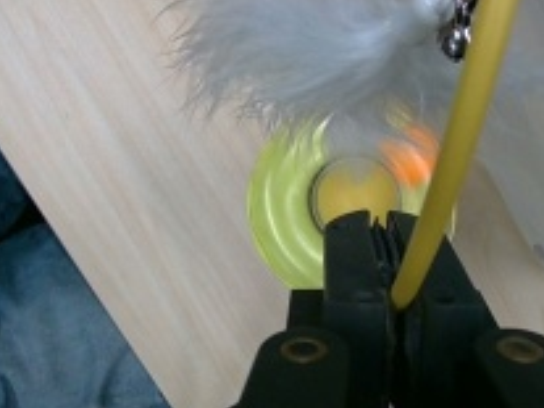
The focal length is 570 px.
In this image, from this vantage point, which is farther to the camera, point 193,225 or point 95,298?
point 95,298

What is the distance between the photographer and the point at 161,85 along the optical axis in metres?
0.389

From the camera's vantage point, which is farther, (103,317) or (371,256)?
(103,317)

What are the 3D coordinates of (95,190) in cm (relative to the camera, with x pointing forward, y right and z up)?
(39.9, -11.7, 0.9)

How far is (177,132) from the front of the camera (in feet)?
1.280

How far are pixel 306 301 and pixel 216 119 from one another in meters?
0.302

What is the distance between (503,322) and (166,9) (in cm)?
30.7

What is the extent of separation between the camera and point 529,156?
0.913 ft

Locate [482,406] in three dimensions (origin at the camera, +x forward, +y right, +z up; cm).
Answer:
(6.7, 2.6, -2.5)

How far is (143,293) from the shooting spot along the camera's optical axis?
0.401 meters

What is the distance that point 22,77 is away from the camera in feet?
1.303

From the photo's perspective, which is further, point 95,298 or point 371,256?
point 95,298

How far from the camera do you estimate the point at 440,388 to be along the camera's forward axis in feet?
0.256

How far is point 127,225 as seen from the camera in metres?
0.398

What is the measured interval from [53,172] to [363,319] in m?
0.358

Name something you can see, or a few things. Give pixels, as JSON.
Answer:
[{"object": "thin yellow wand", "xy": [461, 93]}]

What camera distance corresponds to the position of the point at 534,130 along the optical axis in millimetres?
256

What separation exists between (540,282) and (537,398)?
1.154 feet
